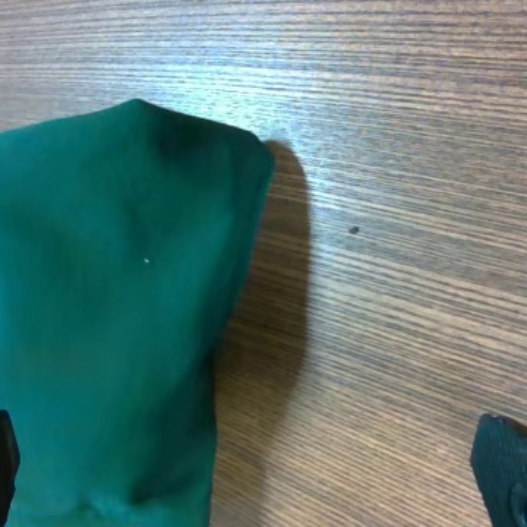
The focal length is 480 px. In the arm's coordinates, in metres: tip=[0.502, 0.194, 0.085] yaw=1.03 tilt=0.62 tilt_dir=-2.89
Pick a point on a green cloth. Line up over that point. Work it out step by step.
Green cloth: at (21, 262)
Going straight down, the gripper lands at: (371, 354)
Offset right in the image ≈ -0.123 m
Offset up in the image ≈ 0.034 m
Image right, in the arm's axes = (cos(yaw), sin(yaw)) = (cos(1.03), sin(1.03)) = (0.515, 0.857)
Image up, in the arm's axes = (-sin(yaw), cos(yaw)) = (-0.857, 0.515)
Move = offset right * image right + offset up * image up = -0.123 * (0.515, 0.857) + 0.034 * (-0.857, 0.515) = (-0.092, -0.088) m
Target = tip + move = (0.502, 0.194) + (-0.092, -0.088) = (0.410, 0.106) m
Distance to move = sqrt((-0.092)^2 + (-0.088)^2) = 0.127 m
Lined up before moving (within 0.02 m)? 0.127 >= 0.02, so no
